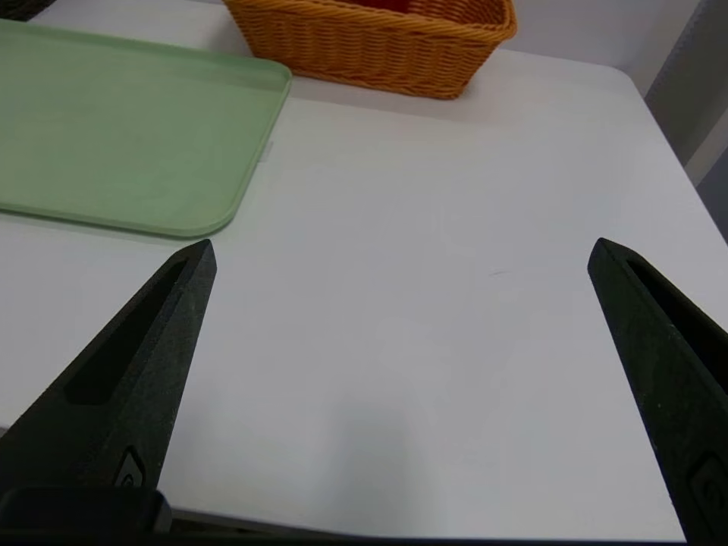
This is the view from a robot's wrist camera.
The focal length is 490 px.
depth from camera for the orange basket at (369, 38)
(in inches)
18.4 inches.
Check whether the distance from the camera to the spot at (249, 267) is below 20 inches.
Yes.
Work out how much farther the spot at (579, 44) lies from the camera than the spot at (174, 132) does. (in inches)
7.8 inches.
Distance of the spot at (642, 319) from the lens (inches)?
3.8 inches.
Farther one, the spot at (349, 49) or the spot at (520, 331)?
The spot at (349, 49).
What's the camera's distance to the spot at (21, 436) (inches)?
2.6 inches.
